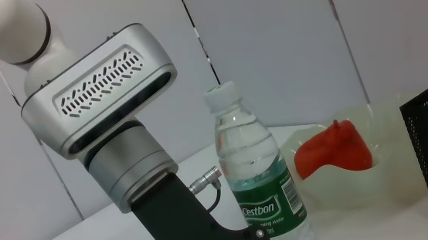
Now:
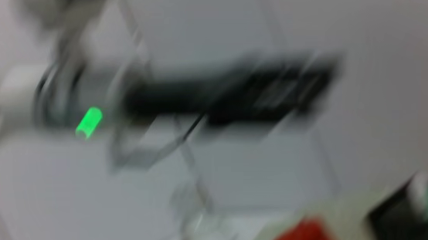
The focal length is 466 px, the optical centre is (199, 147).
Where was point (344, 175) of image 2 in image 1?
[379, 80]
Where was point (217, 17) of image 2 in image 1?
out of view
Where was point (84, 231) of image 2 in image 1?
hidden
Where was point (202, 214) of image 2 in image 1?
[236, 108]
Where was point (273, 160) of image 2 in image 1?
[307, 67]
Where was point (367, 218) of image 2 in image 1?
[403, 107]
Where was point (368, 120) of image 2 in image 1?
[410, 19]
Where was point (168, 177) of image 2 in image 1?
[198, 88]
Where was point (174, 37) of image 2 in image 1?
out of view
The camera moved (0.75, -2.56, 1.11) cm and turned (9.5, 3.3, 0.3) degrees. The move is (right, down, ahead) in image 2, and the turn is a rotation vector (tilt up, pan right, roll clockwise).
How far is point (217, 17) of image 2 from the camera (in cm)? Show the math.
In image 1: out of view, so can't triangulate
Estimated depth ~ 78.3 cm
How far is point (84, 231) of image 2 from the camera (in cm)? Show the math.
In image 1: hidden, so can't triangulate
Estimated depth ~ 96.4 cm
